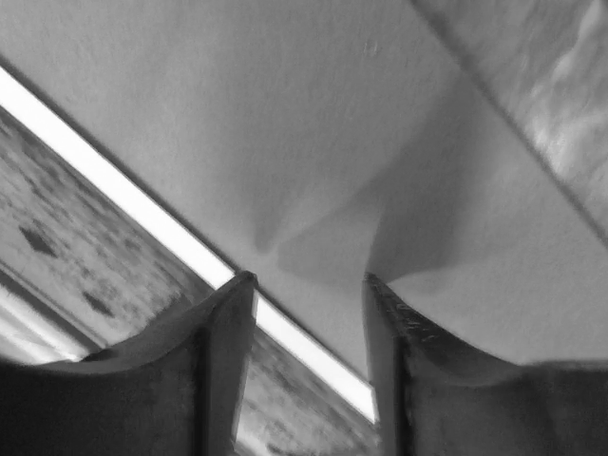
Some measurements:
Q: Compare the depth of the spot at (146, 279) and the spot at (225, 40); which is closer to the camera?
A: the spot at (225, 40)
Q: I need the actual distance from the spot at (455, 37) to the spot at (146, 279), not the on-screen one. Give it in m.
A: 0.159 metres
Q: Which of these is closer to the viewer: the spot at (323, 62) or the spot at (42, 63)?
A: the spot at (323, 62)
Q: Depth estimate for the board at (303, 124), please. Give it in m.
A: 0.128 metres
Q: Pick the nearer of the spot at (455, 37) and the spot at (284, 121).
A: the spot at (455, 37)
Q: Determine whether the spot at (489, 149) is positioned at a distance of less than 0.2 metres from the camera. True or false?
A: true
